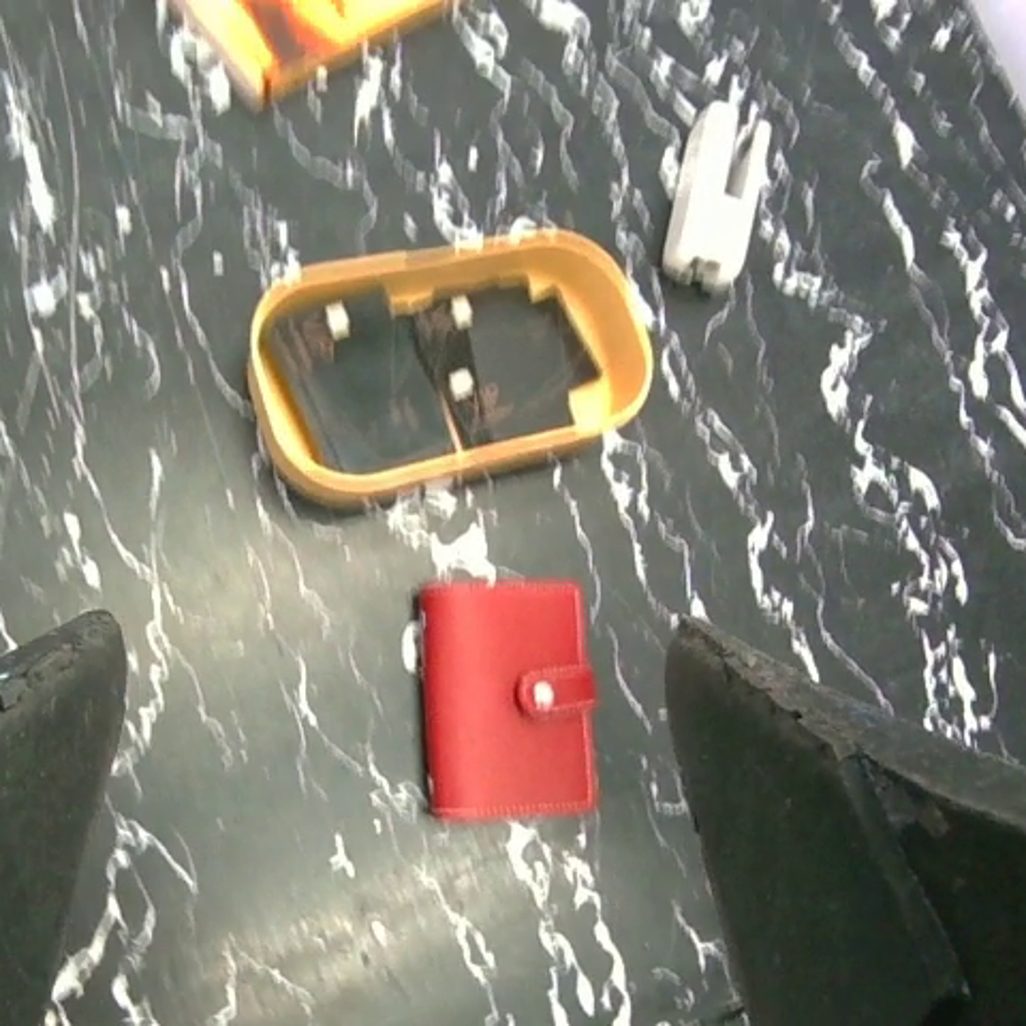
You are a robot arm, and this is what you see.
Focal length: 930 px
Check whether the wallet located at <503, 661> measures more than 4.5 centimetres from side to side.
yes

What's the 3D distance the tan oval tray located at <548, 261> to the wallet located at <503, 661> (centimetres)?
roughly 20.5 centimetres

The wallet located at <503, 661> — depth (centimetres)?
roughly 41.4 centimetres

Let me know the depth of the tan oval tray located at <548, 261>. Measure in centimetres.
roughly 47.1 centimetres

